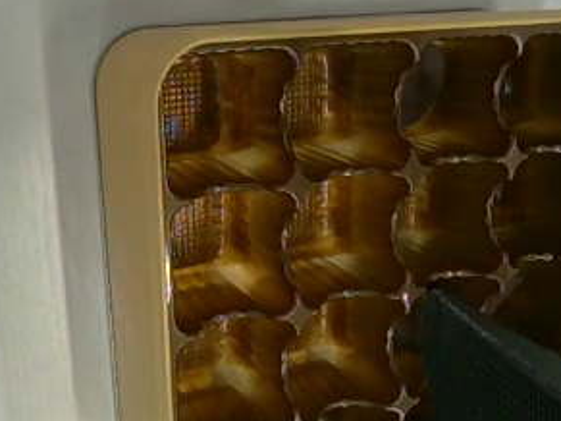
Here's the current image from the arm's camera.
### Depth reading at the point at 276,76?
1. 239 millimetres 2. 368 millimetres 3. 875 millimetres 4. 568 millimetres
1

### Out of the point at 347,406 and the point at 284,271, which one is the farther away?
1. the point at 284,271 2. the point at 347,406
2

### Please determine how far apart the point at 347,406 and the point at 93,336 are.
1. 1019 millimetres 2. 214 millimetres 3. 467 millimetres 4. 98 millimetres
4

